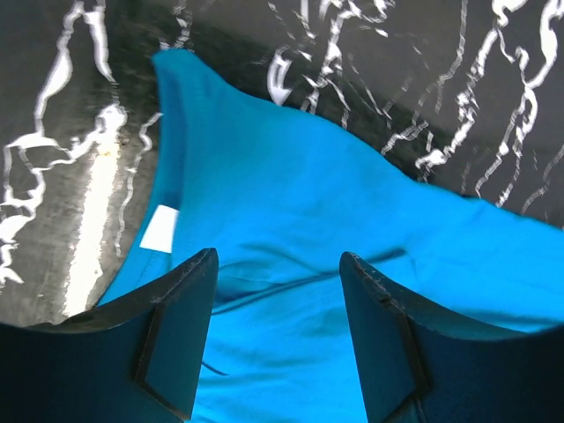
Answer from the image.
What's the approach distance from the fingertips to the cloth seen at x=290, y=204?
approximately 5.7 cm
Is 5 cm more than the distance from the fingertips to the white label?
no
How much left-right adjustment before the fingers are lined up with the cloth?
0.6 cm to the right
